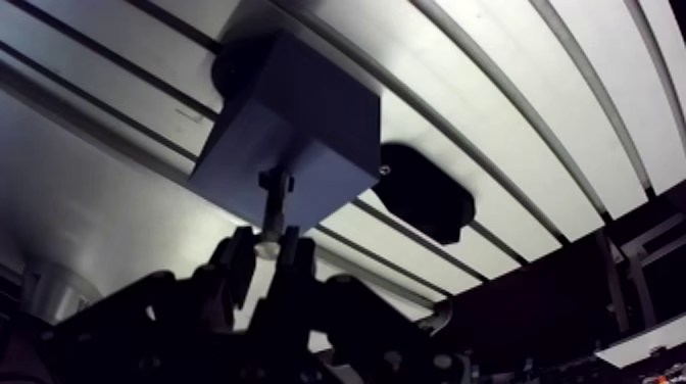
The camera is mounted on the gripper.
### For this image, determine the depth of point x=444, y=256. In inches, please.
Close to 14.7 inches.

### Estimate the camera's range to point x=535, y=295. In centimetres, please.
221.1 centimetres, roughly.

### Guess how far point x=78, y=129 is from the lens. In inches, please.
The camera is 10.2 inches from point x=78, y=129.

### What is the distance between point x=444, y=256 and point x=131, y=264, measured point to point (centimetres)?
About 36.1 centimetres apart.

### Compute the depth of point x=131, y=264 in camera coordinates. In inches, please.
Its depth is about 16.7 inches.

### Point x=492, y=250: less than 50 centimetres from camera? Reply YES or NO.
YES.

